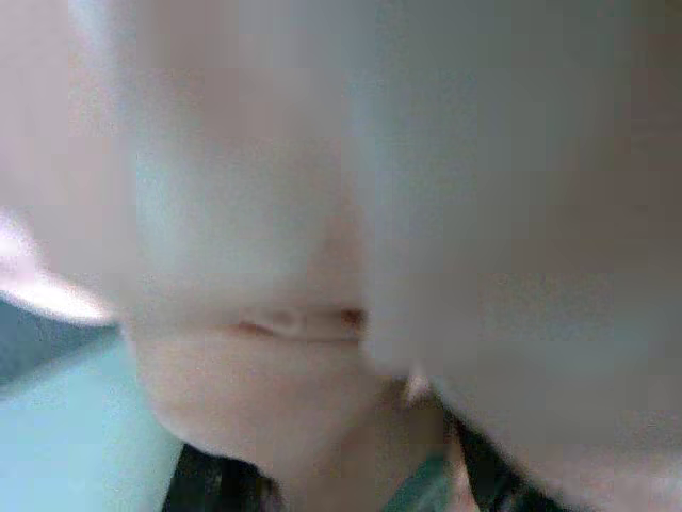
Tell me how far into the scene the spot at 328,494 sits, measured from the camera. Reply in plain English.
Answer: 64 millimetres.
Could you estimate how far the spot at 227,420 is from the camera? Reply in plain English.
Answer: Approximately 61 millimetres.
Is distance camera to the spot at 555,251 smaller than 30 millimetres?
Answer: no
